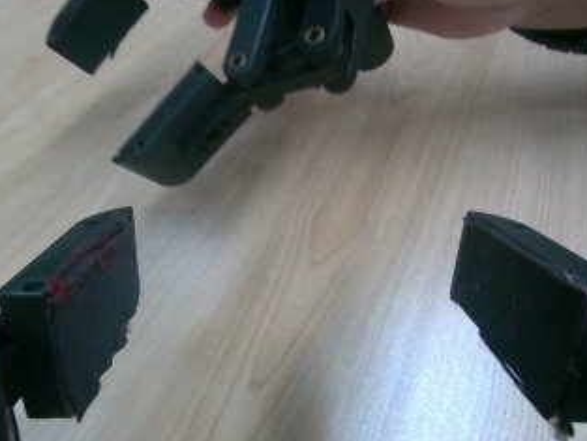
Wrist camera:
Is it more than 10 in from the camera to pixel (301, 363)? no
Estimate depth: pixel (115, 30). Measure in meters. about 0.172 m
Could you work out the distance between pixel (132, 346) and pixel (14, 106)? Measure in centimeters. about 17.0 cm
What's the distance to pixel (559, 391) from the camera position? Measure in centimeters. about 7.4 cm
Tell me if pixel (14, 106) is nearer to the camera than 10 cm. no
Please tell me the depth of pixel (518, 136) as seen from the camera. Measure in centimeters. about 25.1 cm
